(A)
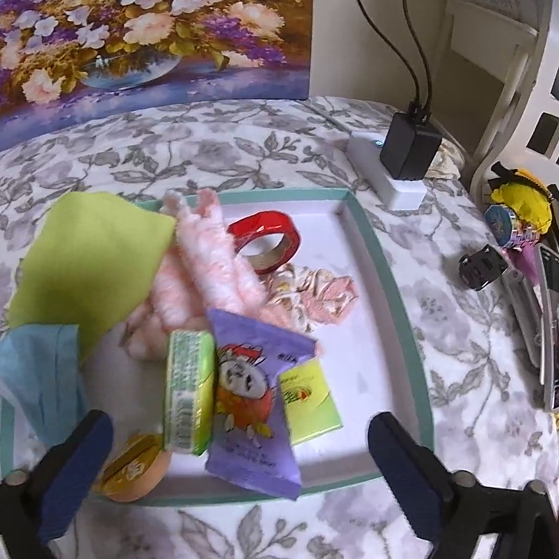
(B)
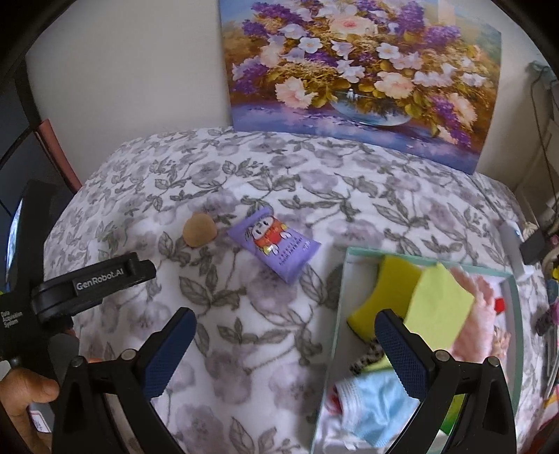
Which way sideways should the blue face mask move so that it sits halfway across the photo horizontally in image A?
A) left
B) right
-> B)
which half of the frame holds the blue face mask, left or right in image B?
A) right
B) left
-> A)
